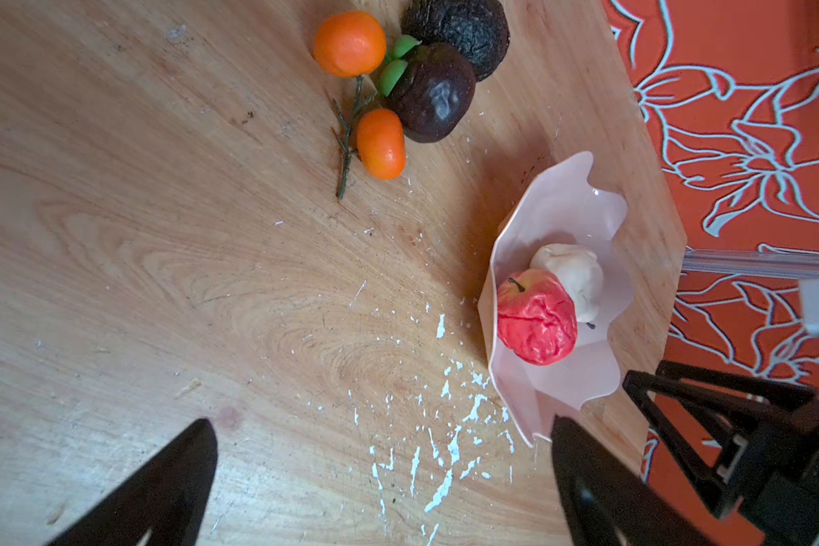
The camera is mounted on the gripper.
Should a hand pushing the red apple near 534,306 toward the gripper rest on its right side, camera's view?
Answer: yes
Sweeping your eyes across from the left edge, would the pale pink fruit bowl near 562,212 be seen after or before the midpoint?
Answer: after
